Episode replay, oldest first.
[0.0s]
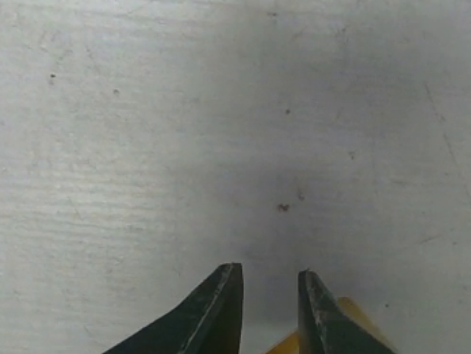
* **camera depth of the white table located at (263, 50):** 15.0cm.
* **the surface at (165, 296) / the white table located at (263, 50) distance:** 8.0cm.
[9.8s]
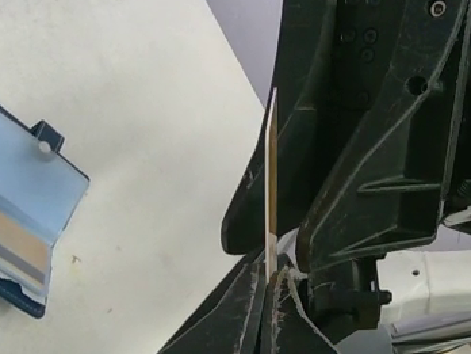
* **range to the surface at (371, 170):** 18.7cm.
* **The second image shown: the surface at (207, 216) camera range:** 58.3cm.
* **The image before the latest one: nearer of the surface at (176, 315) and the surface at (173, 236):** The surface at (176, 315).
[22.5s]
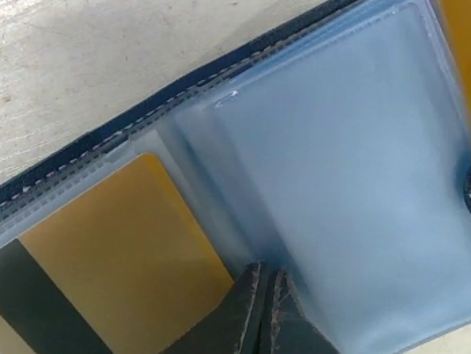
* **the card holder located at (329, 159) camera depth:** 13.4cm.
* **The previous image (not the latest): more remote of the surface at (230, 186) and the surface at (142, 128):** The surface at (230, 186).
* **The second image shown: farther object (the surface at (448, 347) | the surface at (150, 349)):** The surface at (448, 347).
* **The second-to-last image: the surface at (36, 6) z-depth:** 50.5cm.
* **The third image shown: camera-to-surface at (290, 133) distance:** 13.2cm.
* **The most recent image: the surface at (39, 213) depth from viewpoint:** 12.1cm.
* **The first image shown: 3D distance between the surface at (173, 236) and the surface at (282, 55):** 6.2cm.
